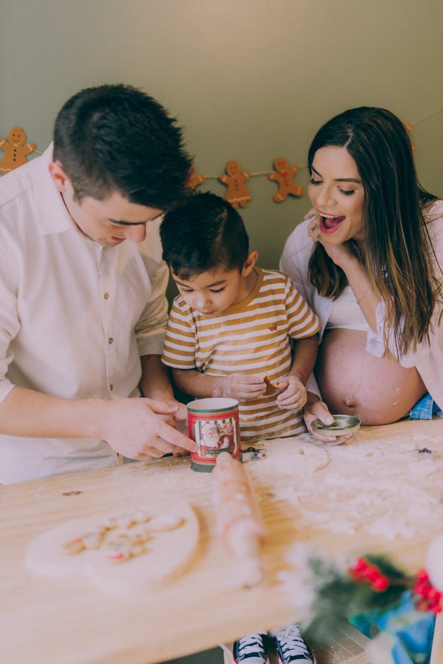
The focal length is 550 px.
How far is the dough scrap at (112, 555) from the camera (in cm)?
81.6
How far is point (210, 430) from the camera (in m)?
1.138
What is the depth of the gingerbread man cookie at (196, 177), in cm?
174.6
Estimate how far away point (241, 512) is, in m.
0.828
